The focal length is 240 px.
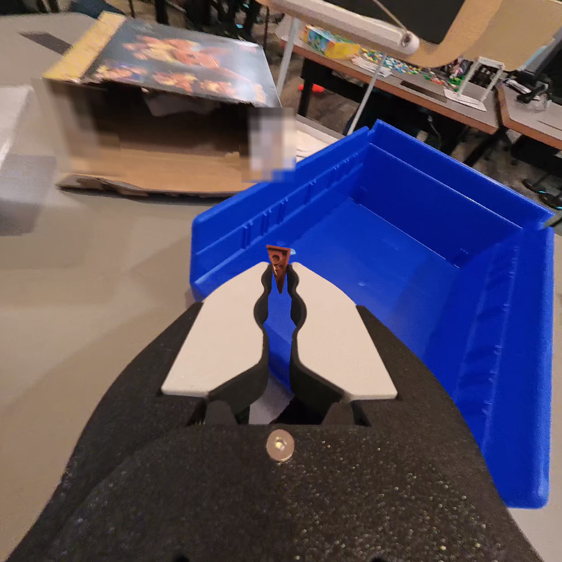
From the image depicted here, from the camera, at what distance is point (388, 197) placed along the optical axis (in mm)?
327

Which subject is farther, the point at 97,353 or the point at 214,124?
the point at 214,124

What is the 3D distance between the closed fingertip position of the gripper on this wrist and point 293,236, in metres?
0.14

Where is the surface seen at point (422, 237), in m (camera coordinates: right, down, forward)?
(0.196, -0.061, 0.328)

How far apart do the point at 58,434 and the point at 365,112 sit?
1.86 metres

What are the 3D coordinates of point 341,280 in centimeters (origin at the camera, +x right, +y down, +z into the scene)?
(6.9, -0.1, 27.0)

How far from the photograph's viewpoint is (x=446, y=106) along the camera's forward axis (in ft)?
3.75

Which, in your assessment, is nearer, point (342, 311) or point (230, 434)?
point (230, 434)

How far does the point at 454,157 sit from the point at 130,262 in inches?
128.73

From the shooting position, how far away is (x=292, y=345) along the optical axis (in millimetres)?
78

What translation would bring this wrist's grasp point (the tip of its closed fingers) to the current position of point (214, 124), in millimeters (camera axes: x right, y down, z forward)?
(-111, -256, 254)

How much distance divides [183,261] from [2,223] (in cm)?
17.5

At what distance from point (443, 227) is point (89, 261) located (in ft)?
1.33

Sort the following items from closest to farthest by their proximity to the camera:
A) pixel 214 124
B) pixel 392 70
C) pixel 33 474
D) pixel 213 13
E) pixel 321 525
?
pixel 321 525 → pixel 33 474 → pixel 214 124 → pixel 392 70 → pixel 213 13

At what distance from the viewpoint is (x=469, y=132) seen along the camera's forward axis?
2957 millimetres

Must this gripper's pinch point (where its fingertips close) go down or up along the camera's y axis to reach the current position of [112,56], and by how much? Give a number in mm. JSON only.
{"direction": "up", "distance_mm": 274}

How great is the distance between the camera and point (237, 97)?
0.991 feet

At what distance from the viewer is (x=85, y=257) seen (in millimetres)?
227

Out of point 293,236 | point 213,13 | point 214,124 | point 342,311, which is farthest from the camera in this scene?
point 213,13

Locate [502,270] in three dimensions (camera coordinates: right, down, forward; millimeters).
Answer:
(216, -10, 231)

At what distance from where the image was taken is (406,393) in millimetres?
64

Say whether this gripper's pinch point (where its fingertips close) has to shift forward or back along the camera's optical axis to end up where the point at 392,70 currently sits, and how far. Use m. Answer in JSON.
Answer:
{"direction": "forward", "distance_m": 1.183}

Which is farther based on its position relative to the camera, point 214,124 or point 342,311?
point 214,124

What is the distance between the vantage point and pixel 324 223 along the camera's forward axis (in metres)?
0.32

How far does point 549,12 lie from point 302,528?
186.9 centimetres

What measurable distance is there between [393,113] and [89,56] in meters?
1.55

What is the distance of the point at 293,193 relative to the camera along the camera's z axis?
0.22 metres
